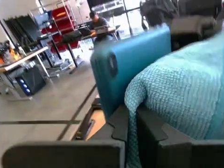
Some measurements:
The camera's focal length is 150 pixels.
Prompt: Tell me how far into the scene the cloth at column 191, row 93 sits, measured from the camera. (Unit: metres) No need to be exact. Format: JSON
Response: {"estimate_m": 0.09}

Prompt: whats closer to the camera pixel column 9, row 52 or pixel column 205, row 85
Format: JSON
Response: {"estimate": "pixel column 205, row 85"}

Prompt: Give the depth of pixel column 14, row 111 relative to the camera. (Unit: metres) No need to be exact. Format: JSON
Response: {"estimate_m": 3.48}

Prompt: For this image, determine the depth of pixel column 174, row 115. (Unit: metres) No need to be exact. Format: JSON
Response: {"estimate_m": 0.09}

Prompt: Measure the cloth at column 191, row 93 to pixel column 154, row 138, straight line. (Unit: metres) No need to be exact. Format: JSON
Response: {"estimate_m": 0.04}

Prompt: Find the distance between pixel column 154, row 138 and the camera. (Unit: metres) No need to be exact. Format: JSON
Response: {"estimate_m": 0.06}

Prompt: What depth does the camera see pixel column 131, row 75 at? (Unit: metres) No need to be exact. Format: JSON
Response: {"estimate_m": 0.11}

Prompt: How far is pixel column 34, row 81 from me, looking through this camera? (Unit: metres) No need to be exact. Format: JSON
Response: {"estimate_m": 4.06}

